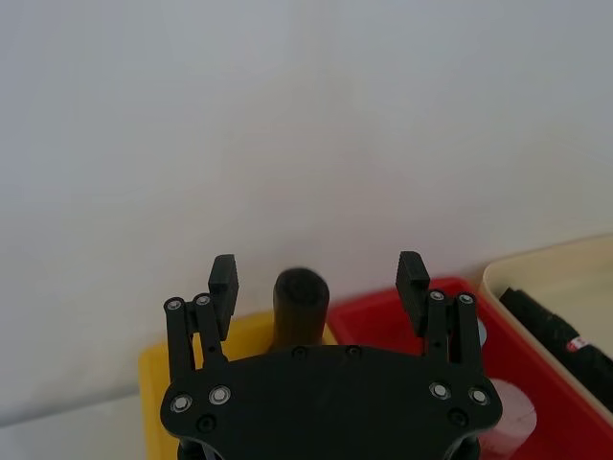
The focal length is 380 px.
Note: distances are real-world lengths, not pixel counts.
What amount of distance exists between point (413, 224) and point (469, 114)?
0.12 meters

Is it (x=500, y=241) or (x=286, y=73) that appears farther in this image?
(x=500, y=241)

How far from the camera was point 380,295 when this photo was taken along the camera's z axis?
44.1 cm

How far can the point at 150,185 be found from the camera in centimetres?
28.5

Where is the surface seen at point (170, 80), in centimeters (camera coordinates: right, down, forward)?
(-8.8, -9.9, 24.6)

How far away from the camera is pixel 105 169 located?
26.8 cm

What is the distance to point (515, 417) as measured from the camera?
307 millimetres

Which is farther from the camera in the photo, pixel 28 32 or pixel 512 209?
pixel 512 209

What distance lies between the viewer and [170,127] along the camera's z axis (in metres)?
0.26

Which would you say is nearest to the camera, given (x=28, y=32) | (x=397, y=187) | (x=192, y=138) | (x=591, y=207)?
(x=28, y=32)

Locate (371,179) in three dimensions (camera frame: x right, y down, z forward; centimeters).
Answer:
(6.0, -4.7, 34.3)

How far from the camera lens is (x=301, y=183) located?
12.77 inches

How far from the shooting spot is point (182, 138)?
271 mm

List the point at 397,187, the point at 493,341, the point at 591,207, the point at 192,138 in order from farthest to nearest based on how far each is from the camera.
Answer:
the point at 591,207
the point at 493,341
the point at 397,187
the point at 192,138

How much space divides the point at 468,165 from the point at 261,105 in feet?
0.72

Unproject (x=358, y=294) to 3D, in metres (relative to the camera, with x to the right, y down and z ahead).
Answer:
(0.062, 0.074, 0.442)

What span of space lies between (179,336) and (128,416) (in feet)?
1.02

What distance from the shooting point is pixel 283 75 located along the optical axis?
263 mm

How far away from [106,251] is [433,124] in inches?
11.64

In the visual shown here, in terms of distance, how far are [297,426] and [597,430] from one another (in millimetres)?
367

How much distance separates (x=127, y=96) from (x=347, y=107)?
0.510ft

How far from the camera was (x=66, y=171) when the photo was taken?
10.23 inches

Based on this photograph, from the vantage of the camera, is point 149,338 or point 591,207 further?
point 591,207
